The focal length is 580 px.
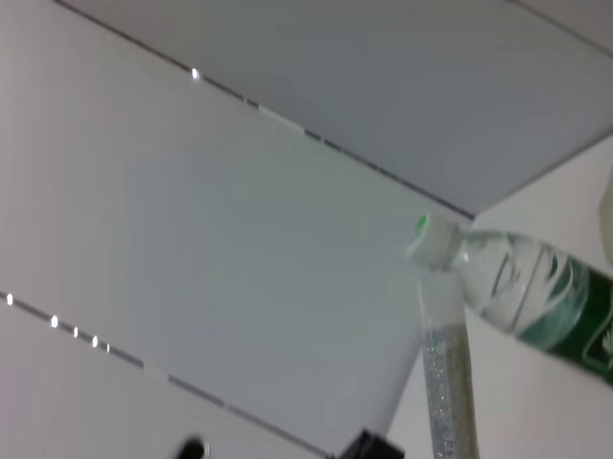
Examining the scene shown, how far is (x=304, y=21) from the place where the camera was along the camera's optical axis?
2.122 ft

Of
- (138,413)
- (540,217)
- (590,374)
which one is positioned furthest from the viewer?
(138,413)

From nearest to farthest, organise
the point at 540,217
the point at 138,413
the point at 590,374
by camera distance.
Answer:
the point at 590,374
the point at 540,217
the point at 138,413

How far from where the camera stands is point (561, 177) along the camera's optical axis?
25.65 inches

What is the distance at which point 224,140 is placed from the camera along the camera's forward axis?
855 millimetres

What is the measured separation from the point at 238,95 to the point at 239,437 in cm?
49.0

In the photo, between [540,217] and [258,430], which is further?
[258,430]

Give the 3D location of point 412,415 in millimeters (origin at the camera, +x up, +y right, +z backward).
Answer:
(-235, 126, -740)

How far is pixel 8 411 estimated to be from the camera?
0.756m

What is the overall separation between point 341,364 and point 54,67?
1.944 feet

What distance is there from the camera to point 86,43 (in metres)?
0.851

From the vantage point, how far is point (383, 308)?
84.9 cm

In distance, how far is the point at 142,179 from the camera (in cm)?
83.0

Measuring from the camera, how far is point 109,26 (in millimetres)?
857

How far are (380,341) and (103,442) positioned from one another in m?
0.396

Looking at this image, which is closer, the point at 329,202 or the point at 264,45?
the point at 264,45

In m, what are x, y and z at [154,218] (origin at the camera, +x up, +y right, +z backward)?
(0.018, -0.224, -0.823)

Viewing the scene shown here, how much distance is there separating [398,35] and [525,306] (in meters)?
0.365

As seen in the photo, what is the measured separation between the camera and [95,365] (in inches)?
30.76

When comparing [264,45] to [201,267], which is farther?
[201,267]

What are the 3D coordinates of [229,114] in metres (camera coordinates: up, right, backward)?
(0.174, -0.124, -0.862)

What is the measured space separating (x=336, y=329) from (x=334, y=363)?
0.158 feet

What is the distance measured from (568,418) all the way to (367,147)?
49.4 centimetres
